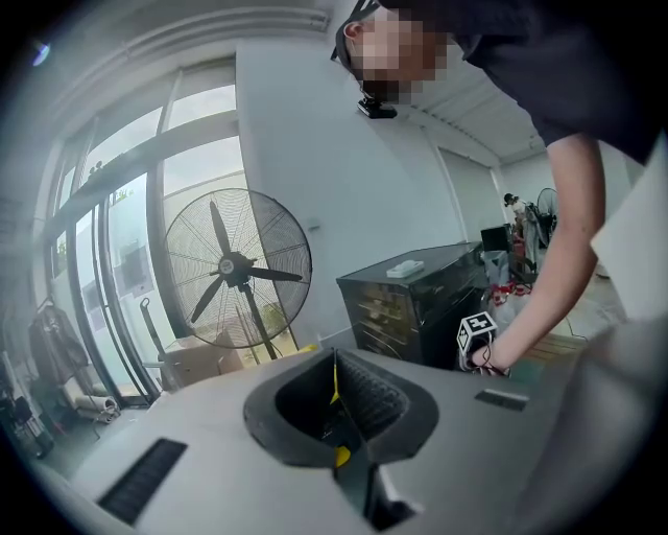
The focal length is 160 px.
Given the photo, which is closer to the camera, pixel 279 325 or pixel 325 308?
pixel 279 325

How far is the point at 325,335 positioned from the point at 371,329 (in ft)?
1.963

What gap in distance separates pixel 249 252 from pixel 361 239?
2.796 ft

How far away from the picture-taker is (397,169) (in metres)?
1.420

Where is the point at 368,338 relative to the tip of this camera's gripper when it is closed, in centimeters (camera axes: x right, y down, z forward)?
(16.4, 27.0, 57.7)

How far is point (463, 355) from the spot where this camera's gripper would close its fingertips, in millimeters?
384

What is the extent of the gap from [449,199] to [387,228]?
129.7 centimetres

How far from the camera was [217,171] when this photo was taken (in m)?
1.179

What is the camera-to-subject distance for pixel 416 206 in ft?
4.896

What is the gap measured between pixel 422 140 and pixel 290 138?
1.806m

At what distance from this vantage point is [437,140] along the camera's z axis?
6.161 feet

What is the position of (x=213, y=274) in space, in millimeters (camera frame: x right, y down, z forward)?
(-567, 27, 651)

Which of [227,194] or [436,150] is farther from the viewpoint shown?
[436,150]

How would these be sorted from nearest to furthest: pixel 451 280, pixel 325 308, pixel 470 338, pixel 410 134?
pixel 470 338 → pixel 451 280 → pixel 325 308 → pixel 410 134

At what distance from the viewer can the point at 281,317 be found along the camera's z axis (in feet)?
2.523

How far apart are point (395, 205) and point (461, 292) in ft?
3.850

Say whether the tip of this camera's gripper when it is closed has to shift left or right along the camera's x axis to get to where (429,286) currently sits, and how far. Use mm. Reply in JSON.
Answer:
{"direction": "right", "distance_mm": 262}

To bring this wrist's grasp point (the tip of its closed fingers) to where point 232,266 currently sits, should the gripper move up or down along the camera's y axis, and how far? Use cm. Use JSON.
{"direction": "up", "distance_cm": 6.1}

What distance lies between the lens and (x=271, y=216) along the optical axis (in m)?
0.751

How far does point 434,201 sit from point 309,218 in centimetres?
155.0

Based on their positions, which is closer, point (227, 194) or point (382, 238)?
point (227, 194)

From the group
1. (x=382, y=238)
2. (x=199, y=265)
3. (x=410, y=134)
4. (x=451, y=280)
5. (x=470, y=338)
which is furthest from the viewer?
(x=410, y=134)

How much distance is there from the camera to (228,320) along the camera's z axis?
692 mm

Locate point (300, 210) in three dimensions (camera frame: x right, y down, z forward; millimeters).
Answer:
(-233, -426, 1101)

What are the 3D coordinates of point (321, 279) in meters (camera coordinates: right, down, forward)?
(-0.073, 0.080, 1.148)

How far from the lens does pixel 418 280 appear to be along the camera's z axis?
1.280 ft

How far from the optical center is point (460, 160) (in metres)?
2.266
